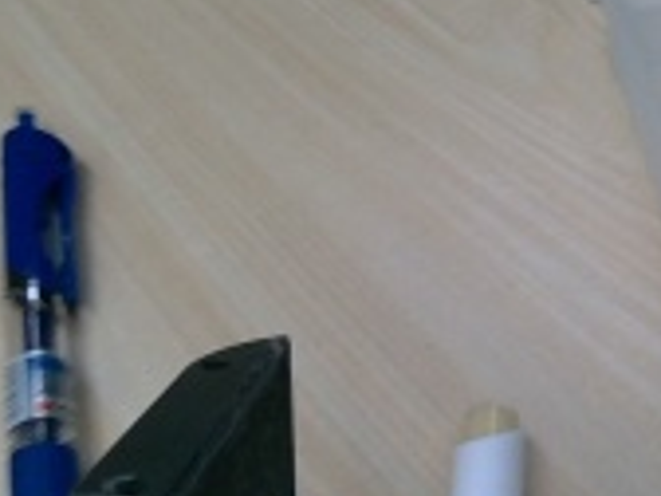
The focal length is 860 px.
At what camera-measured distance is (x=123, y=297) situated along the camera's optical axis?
7.62 inches

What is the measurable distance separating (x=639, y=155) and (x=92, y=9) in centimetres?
15.7

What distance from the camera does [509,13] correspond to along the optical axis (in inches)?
9.24

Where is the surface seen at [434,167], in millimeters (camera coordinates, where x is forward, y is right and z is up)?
(204, 25, 19)

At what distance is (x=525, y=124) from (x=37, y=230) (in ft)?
0.371

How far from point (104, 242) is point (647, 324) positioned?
0.121 meters

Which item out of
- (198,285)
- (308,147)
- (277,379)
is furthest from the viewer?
(308,147)

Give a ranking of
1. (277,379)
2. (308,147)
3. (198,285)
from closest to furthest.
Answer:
(277,379)
(198,285)
(308,147)

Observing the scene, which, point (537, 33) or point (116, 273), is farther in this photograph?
point (537, 33)

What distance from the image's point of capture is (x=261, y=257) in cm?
19.5

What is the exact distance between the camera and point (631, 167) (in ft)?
0.640

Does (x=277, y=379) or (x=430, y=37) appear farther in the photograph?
(x=430, y=37)

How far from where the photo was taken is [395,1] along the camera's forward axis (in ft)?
0.801

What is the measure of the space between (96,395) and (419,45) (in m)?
0.121

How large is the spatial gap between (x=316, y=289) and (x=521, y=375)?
1.90 inches

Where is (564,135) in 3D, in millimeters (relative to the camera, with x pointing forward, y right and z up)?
(204, 57, 27)

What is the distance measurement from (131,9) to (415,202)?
10.9 cm

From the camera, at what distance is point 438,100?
218mm

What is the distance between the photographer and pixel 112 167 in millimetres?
219

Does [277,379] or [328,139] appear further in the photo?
[328,139]

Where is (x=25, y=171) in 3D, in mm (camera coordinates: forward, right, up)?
(206, -66, 16)

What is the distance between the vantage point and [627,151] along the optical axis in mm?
198

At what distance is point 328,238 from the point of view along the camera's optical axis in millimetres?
195
